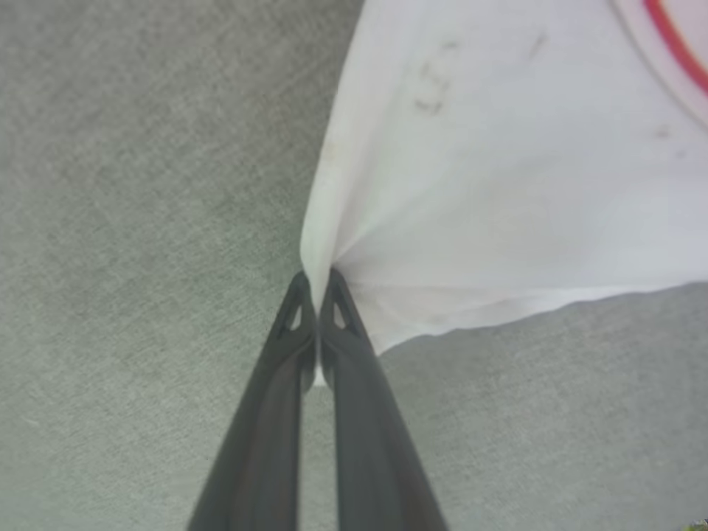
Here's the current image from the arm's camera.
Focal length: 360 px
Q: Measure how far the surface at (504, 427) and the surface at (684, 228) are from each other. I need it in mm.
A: About 80 millimetres.
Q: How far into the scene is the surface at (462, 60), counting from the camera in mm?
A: Roughly 81 millimetres.
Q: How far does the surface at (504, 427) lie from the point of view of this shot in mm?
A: Estimated at 125 millimetres.
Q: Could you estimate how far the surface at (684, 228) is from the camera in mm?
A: It's 95 millimetres away.
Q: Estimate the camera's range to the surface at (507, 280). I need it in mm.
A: The camera is 102 millimetres from the surface at (507, 280).
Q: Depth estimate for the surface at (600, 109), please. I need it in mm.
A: It's about 85 millimetres away.
